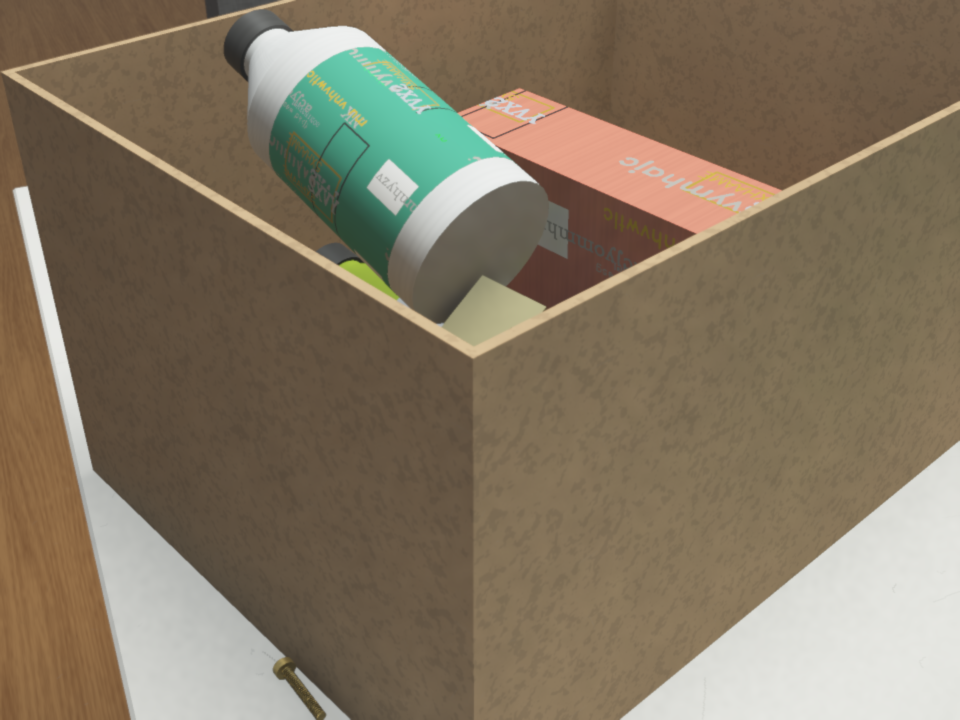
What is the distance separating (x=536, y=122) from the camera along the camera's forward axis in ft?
2.045

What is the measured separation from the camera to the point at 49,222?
54.0cm

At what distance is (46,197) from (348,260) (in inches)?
5.35

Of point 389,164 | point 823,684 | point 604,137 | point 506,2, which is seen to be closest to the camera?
point 389,164

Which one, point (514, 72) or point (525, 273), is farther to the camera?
point (514, 72)

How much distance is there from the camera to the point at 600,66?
0.778 meters

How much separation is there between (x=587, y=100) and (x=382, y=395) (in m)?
0.457

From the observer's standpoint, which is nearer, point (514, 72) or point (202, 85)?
point (202, 85)

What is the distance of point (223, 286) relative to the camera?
0.431 m

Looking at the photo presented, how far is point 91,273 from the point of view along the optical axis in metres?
0.525

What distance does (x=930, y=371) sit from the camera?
1.910ft

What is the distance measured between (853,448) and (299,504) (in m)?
0.262

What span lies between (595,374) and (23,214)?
0.638m

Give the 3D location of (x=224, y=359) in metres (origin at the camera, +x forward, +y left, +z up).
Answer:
(0.455, 0.097, 0.000)

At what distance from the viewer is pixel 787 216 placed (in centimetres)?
42.0

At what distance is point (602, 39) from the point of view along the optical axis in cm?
76.9

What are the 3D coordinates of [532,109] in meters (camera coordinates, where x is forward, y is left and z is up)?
(0.637, -0.028, 0.133)
